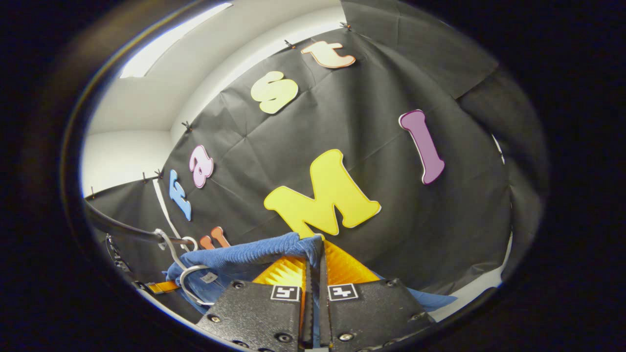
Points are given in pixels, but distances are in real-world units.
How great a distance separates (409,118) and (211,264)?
666mm

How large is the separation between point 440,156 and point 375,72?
0.47 metres

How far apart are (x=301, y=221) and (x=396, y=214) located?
33.4 cm

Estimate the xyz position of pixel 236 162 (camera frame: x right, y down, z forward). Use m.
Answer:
(-0.328, -0.086, 0.604)

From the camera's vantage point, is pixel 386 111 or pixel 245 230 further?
pixel 245 230

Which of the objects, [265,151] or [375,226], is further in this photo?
[265,151]

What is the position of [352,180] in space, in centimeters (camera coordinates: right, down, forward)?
(12.1, 0.2, 48.9)

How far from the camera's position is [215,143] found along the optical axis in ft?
2.07

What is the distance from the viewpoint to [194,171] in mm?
663

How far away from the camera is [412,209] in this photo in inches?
18.36

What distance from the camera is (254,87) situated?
58.3cm

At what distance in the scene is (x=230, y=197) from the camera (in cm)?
61.4

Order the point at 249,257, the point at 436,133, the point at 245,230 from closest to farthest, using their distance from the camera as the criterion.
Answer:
the point at 249,257 < the point at 436,133 < the point at 245,230

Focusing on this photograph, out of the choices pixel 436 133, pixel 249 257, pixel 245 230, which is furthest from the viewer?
pixel 245 230

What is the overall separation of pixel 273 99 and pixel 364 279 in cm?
69.8

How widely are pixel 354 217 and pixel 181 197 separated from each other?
3.137 ft

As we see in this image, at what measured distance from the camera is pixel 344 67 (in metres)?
0.48

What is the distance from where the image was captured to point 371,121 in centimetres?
48.2

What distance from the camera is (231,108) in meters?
0.61

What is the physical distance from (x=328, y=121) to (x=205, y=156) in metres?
0.63

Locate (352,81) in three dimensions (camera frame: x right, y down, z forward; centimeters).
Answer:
(14.8, -43.1, 48.1)

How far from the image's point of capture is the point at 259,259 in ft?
0.38

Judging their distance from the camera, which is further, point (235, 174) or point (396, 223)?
point (235, 174)
